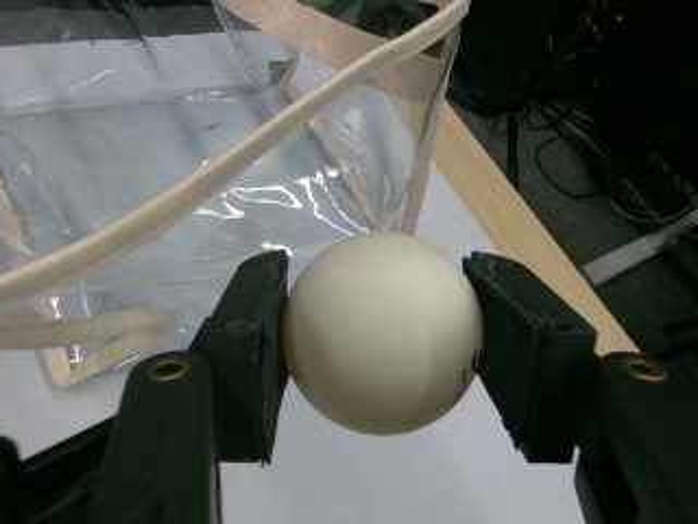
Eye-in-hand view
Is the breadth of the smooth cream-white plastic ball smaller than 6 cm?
yes
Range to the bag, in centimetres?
roughly 35.6 cm
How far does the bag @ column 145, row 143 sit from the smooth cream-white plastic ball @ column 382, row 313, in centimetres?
roughly 32.9 cm
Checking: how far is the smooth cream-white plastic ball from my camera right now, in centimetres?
roughly 8.2 cm
